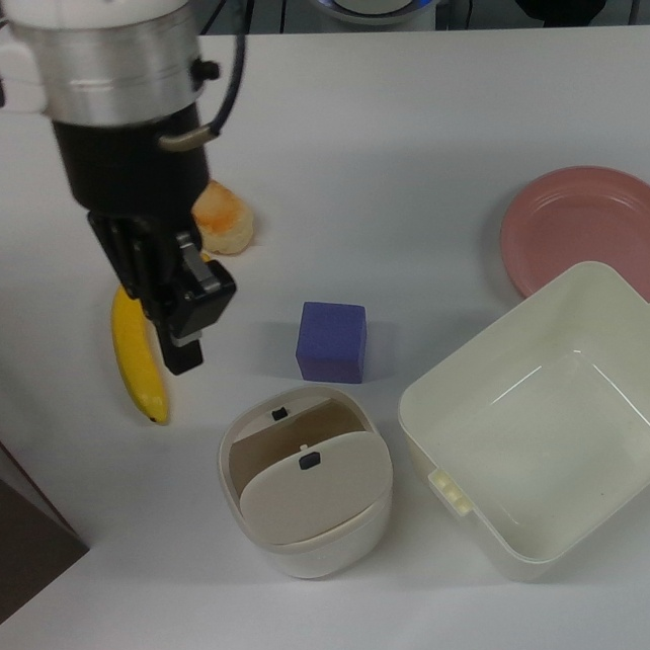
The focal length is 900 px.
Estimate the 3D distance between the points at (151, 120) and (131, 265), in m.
0.105
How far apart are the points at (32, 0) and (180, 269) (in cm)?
15.7
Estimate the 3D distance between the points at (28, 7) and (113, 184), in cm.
9.0
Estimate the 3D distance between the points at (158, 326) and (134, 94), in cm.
16.2
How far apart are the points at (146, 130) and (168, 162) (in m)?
0.027
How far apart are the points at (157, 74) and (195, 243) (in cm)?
9.7
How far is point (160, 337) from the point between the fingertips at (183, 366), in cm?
2.9
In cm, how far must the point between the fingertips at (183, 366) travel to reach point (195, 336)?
3.3
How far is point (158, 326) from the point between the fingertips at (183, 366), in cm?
4.3
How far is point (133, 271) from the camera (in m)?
0.528
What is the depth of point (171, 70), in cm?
43.4
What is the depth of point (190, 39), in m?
0.440
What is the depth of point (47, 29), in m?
0.403
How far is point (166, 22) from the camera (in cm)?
42.0
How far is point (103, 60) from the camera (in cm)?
41.2
